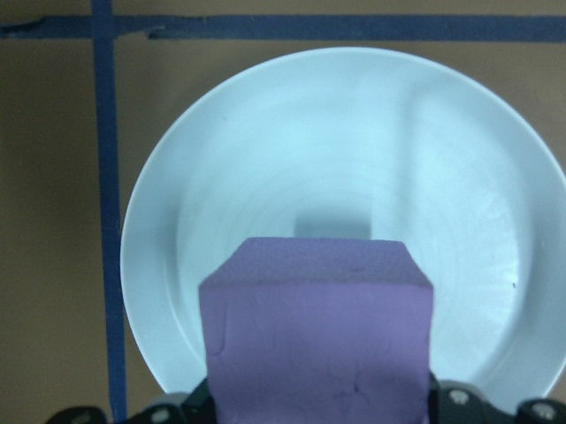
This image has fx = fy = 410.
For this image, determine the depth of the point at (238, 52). 20.1 centimetres
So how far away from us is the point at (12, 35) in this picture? 21.2 centimetres
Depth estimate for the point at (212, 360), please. 12.0 centimetres
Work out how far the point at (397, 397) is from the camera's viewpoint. 11.9 centimetres
